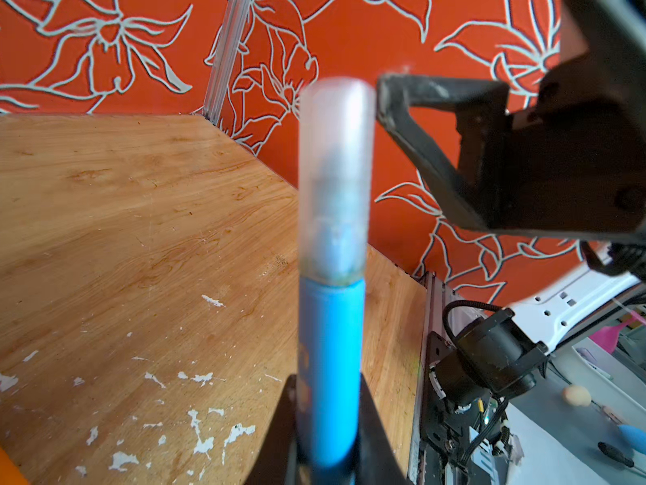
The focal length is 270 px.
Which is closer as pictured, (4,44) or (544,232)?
(544,232)

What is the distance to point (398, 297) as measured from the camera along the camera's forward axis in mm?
551

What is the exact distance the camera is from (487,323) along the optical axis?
0.354m

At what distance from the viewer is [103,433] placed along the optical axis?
21.7cm

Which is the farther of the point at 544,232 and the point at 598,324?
the point at 598,324

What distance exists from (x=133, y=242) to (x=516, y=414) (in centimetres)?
64.5

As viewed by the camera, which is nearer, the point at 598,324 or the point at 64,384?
the point at 64,384

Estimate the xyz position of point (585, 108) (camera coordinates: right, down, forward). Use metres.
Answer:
(0.103, -0.049, 0.106)

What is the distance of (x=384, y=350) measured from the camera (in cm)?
43.0

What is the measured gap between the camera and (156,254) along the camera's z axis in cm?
35.2

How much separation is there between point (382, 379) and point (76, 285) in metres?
0.383

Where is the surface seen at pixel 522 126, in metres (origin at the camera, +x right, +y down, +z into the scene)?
(0.096, -0.052, 0.131)

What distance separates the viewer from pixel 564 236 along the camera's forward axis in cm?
10.5

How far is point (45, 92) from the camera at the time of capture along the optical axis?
1.440 ft

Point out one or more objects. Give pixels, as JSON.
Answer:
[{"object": "clear pen cap", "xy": [334, 176]}]

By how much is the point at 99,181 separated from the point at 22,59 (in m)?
0.217

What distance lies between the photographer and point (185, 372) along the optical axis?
0.274 meters

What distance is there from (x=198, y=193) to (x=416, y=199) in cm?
48.0
